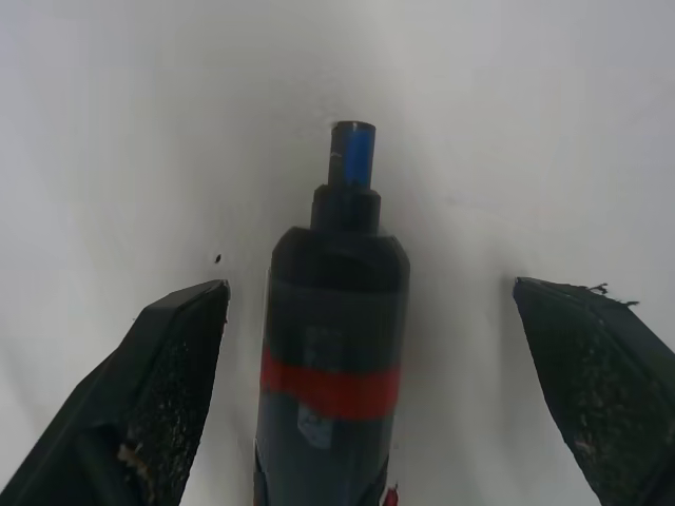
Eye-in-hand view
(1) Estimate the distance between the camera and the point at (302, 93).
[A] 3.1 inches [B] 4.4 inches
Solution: B
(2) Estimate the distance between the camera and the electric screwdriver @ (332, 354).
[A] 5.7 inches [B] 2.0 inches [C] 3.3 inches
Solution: C
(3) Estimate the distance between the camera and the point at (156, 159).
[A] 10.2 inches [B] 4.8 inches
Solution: B
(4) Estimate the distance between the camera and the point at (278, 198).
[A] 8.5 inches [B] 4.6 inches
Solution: B
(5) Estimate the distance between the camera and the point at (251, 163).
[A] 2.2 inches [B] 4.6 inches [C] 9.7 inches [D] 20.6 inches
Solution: B
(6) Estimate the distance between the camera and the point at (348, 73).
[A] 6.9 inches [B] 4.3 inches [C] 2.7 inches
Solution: B
